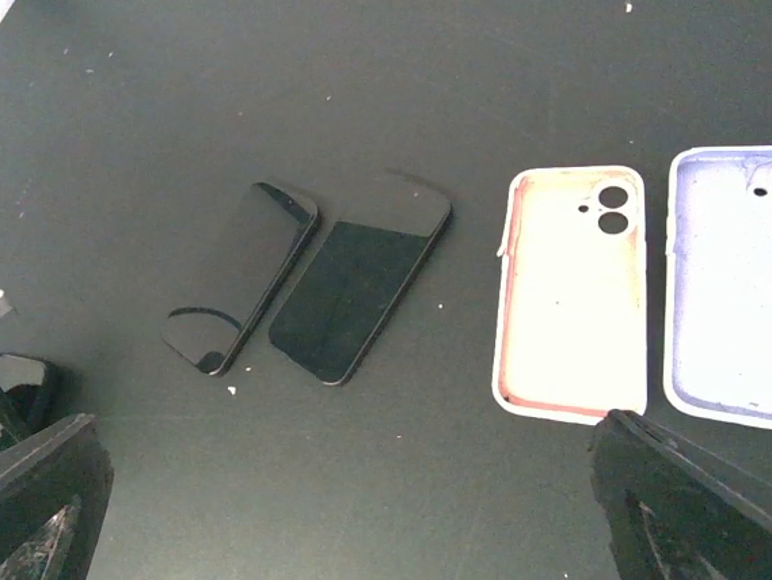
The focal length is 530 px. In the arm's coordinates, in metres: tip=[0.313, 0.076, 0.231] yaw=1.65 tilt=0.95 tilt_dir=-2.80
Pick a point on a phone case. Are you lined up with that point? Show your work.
Phone case: pixel (571, 314)
Where the gripper would land if it went straight down: (489, 489)
Error right in the image: about 0.056 m
Error up in the image: about 0.091 m
Image right, in the arm's axes = (cos(yaw), sin(yaw)) = (cos(1.65), sin(1.65)) = (-0.079, 0.997)
Image up, in the arm's axes = (-sin(yaw), cos(yaw)) = (-0.997, -0.079)
Move = error right * image right + error up * image up = 0.056 * (-0.079, 0.997) + 0.091 * (-0.997, -0.079) = (-0.095, 0.049) m
Target = tip + move = (0.313, 0.076) + (-0.095, 0.049) = (0.218, 0.125) m
Distance to move = sqrt((-0.095)^2 + 0.049^2) = 0.107 m
Lined up (within 0.02 m)? 0.107 >= 0.02, so no
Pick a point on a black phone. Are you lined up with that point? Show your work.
Black phone: pixel (384, 237)
Where the gripper would land if it went straight down: (489, 489)
Error right in the image: about -0.052 m
Error up in the image: about 0.159 m
Image right, in the arm's axes = (cos(yaw), sin(yaw)) = (cos(1.65), sin(1.65)) = (-0.079, 0.997)
Image up, in the arm's axes = (-sin(yaw), cos(yaw)) = (-0.997, -0.079)
Move = error right * image right + error up * image up = -0.052 * (-0.079, 0.997) + 0.159 * (-0.997, -0.079) = (-0.154, -0.064) m
Target = tip + move = (0.313, 0.076) + (-0.154, -0.064) = (0.159, 0.012) m
Distance to move = sqrt((-0.154)^2 + (-0.064)^2) = 0.167 m
Lined up (within 0.02 m)? 0.167 >= 0.02, so no
